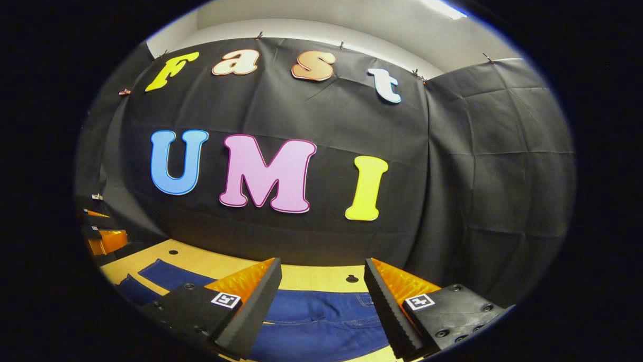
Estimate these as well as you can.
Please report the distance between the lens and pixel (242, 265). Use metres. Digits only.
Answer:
0.545
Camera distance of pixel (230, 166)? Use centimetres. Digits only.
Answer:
53.4
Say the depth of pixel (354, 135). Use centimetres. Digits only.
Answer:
61.3
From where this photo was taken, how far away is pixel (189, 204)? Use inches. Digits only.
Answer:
20.2
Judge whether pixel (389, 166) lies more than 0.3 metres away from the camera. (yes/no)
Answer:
Yes.
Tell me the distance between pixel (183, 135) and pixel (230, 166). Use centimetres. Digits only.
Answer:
26.6
